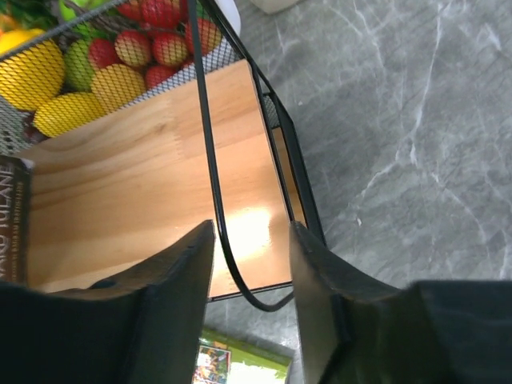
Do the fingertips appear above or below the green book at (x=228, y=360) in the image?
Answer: above
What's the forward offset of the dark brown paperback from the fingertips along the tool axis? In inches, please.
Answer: 3.6
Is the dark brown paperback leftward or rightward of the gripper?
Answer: left
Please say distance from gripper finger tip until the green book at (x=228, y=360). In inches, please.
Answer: 10.5
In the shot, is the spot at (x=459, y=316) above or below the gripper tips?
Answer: below
